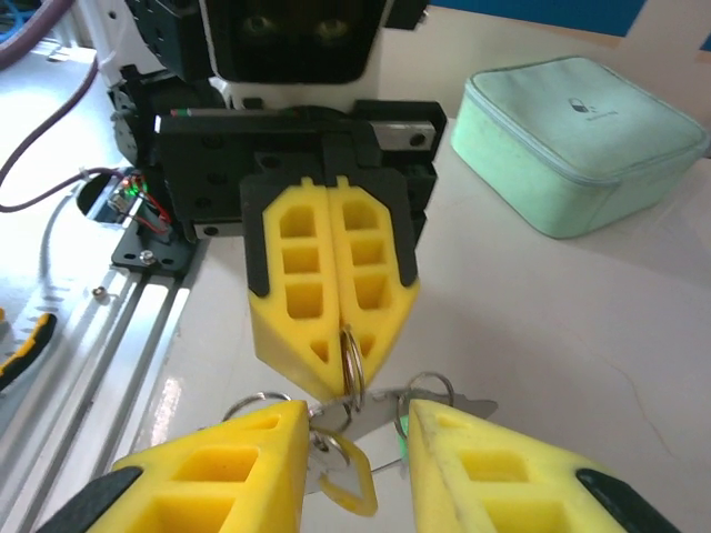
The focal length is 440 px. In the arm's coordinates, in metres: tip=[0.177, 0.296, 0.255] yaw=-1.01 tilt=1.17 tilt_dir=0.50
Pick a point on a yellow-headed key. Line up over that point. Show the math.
Yellow-headed key: pixel (347, 489)
Going straight down, the gripper lands at: (343, 459)
Error right in the image ≈ 0.002 m
Error up in the image ≈ -0.004 m
Image right, in the arm's axes = (cos(yaw), sin(yaw)) = (cos(-1.01), sin(-1.01)) = (0.532, -0.847)
Image up, in the arm's axes = (-sin(yaw), cos(yaw)) = (0.847, 0.532)
Move = error right · image right + error up · image up = 0.002 · (0.532, -0.847) + (-0.004) · (0.847, 0.532) = (-0.002, -0.004) m
Target = tip + move = (0.177, 0.296) + (-0.002, -0.004) = (0.175, 0.292) m
Distance to move = √((-0.002)² + (-0.004)²) = 0.004 m
Lined up before moving (within 0.02 m)? 0.004 < 0.02, so yes
